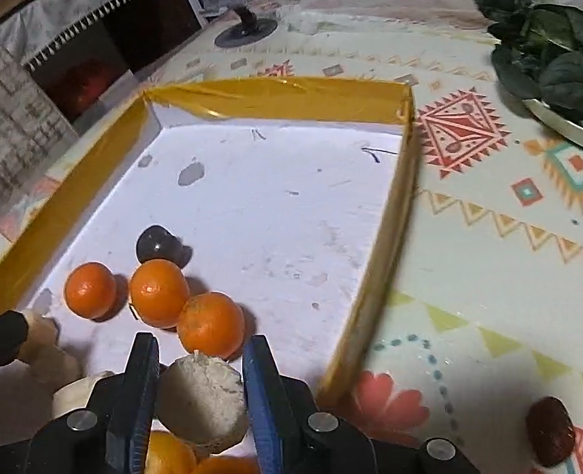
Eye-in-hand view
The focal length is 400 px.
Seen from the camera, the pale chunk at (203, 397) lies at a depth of 10.5 centimeters.
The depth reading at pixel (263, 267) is 22.1 centimeters.
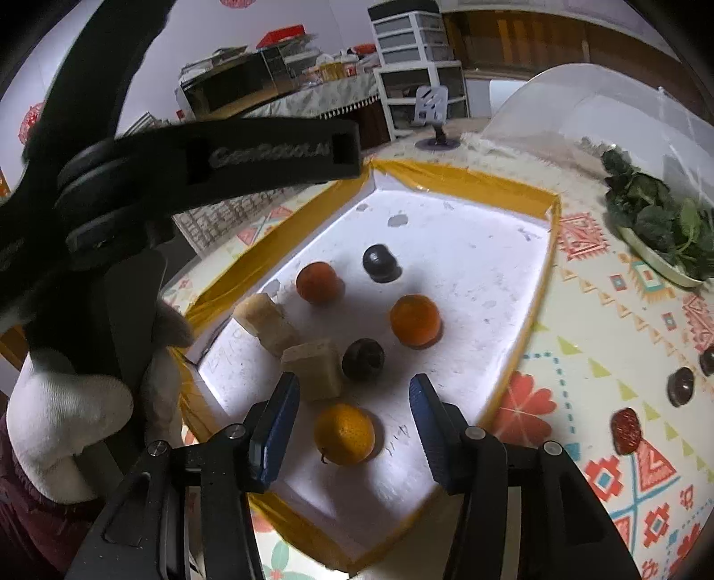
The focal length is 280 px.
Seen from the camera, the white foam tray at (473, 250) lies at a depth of 22.4 centimeters.
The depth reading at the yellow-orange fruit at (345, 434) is 12.7 centimeters.
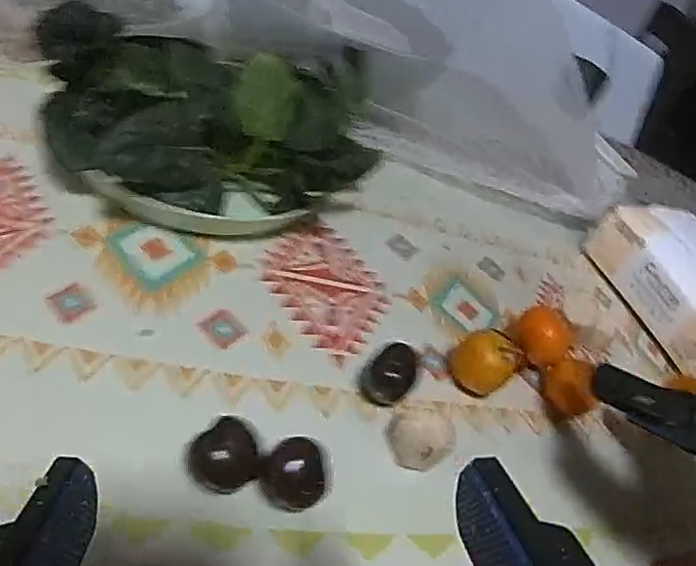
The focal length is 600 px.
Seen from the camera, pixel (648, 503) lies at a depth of 31.1 centimeters.
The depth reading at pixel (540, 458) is 30.0 centimeters.
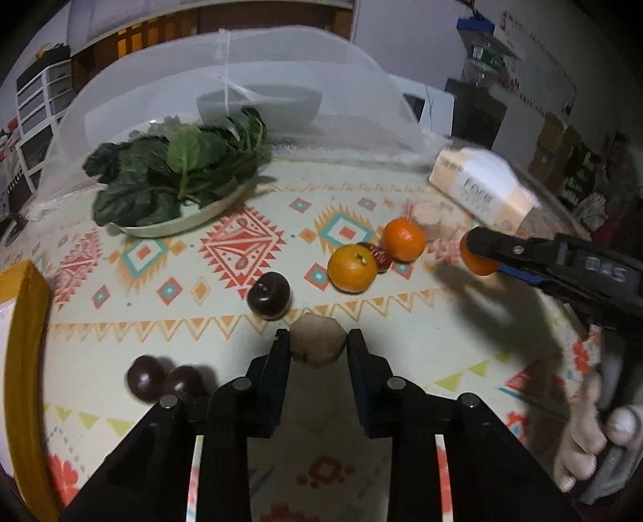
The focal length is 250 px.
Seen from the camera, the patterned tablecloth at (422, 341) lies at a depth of 15.7 centimeters.
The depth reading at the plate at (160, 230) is 18.0 centimeters.
